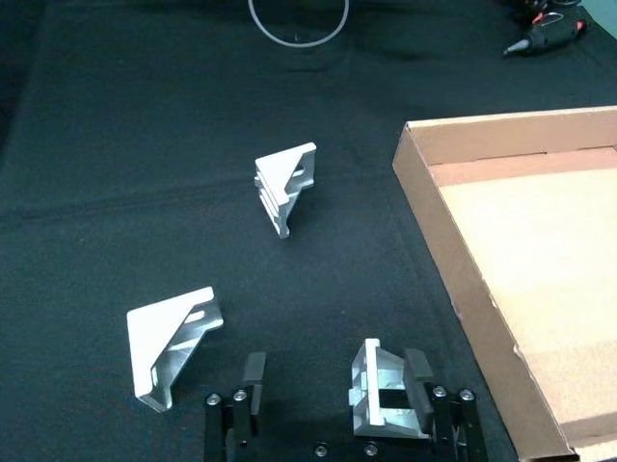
The box wall at [453, 242] — depth? Use a full sentence. Answer: The box wall at [453, 242] is at a depth of 21.4 centimeters.
am i right that the surface at [108, 350] is further from camera than the surface at [268, 18] Answer: No.
Not the pixel distance, the real one: how far is the box wall at [453, 242] from the surface at [99, 183]? Use a full sentence. Answer: The box wall at [453, 242] and the surface at [99, 183] are 22.9 centimeters apart.
Can you tell if the surface at [528, 180] is closer to the camera than the surface at [277, 166]? Answer: No.
